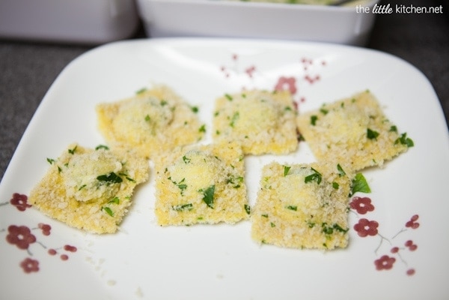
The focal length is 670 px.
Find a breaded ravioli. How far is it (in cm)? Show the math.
Pixel: (90, 187)
Endpoints: (31, 202), (149, 171)
Size in the image = √((149 − 31)² + (202 − 171)²) = 122 px
Real size ≈ 6.3 cm
Depth = focal length × real size / size in the image = 670 × 6.3 / 122 = 34.6 cm
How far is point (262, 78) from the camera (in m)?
0.410
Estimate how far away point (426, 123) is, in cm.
36.8
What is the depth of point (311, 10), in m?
0.392
